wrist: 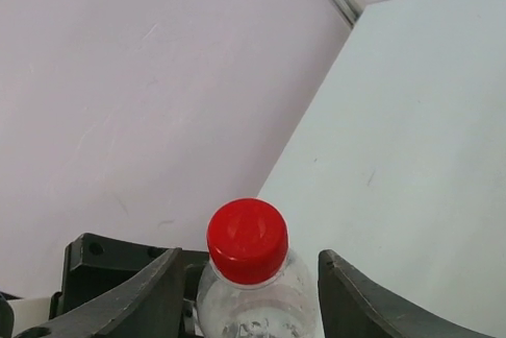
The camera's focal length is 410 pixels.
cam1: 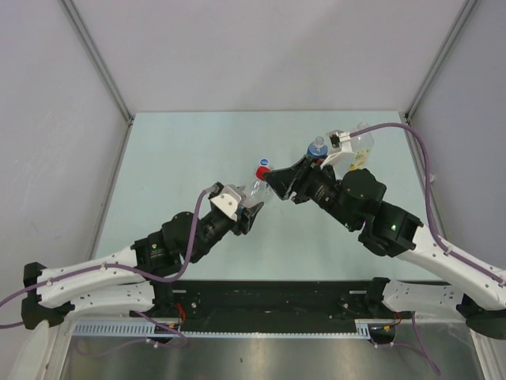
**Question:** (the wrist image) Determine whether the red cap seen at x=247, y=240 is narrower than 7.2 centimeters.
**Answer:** Yep

